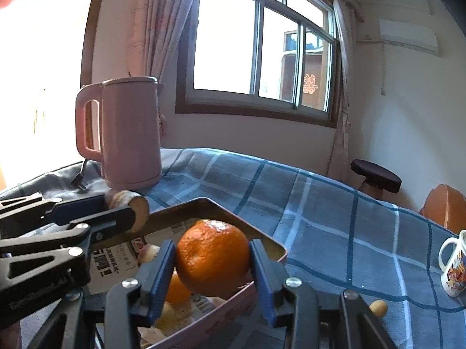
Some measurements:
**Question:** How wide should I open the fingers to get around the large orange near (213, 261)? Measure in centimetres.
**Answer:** 4.1 centimeters.

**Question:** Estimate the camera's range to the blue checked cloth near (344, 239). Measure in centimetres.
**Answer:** 26.7 centimeters.

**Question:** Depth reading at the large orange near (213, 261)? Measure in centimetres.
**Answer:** 9.9 centimeters.

